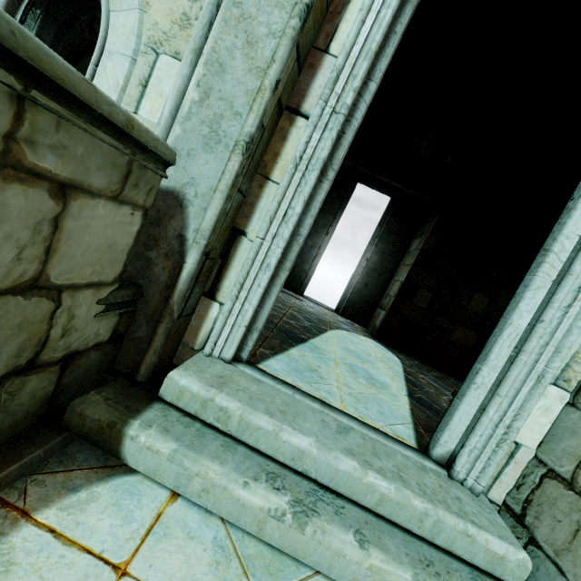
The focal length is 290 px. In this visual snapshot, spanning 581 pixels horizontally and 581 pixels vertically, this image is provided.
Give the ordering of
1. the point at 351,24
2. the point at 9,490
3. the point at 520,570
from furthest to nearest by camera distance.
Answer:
1. the point at 351,24
2. the point at 520,570
3. the point at 9,490

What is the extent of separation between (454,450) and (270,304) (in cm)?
174

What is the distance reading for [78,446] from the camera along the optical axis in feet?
4.98

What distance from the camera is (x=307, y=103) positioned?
6.53ft

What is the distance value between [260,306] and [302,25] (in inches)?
68.2

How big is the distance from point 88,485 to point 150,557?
44 centimetres

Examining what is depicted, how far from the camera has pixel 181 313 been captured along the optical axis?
6.41 feet

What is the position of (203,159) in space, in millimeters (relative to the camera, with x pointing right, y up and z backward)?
(-515, 779, -1726)

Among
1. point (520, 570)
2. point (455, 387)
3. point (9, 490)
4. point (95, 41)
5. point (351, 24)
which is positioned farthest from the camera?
point (455, 387)

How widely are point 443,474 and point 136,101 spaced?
11.4 ft

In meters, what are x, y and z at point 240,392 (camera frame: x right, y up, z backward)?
(-0.32, -0.65, -1.86)

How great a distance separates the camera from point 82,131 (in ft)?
3.25

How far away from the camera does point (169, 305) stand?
1.78 metres

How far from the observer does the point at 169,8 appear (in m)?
2.04

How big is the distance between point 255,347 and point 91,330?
5.56ft

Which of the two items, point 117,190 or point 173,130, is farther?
point 173,130

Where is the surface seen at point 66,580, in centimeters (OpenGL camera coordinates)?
(-79, -103, -103)

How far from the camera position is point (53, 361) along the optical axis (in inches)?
53.3

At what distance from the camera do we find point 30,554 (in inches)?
41.3

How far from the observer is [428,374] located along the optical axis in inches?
241

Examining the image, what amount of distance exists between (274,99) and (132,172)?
3.32 ft

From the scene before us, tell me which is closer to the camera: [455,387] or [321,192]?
[321,192]
